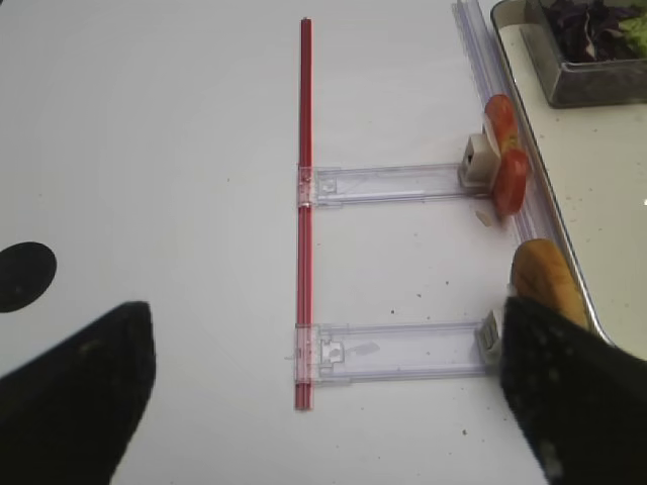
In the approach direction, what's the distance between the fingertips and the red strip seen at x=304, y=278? 22.1 centimeters or so.
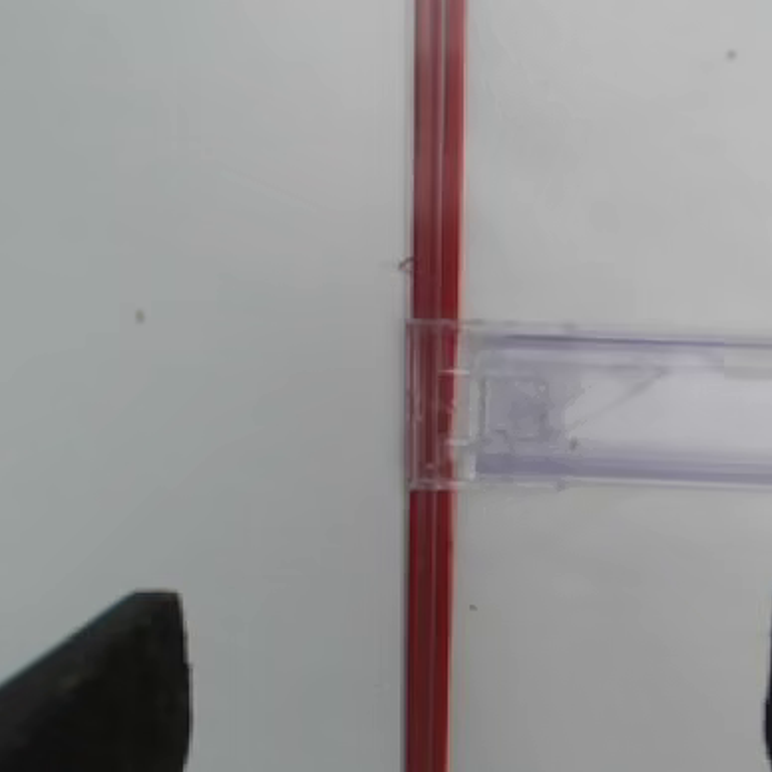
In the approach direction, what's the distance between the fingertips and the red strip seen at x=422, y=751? 10.1 centimeters or so.
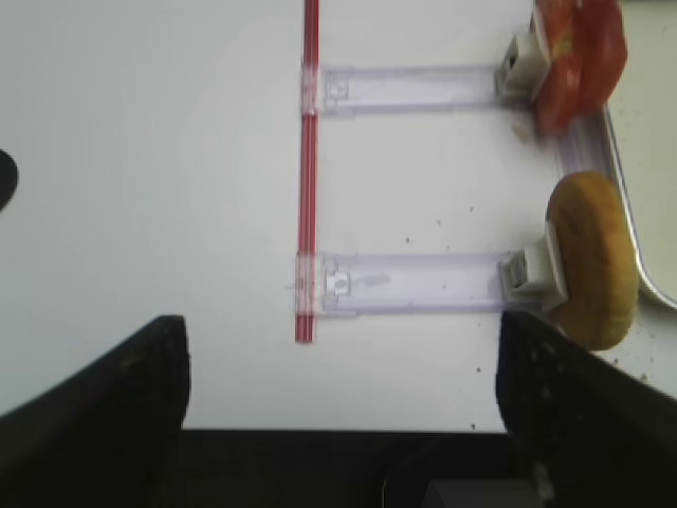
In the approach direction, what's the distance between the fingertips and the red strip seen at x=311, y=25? 30.4 centimeters or so.
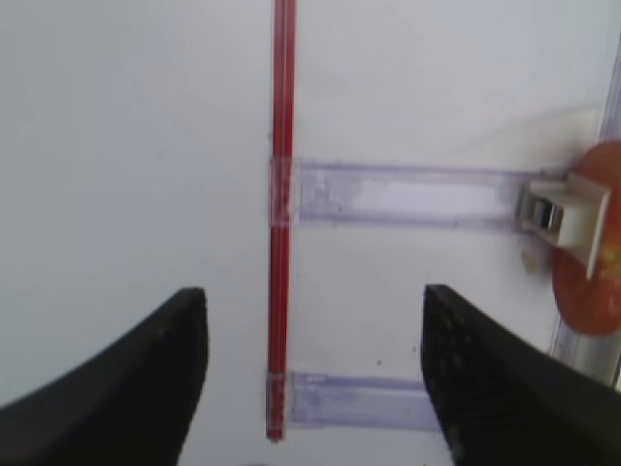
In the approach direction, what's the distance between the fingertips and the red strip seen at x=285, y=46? 14.6 centimeters or so.
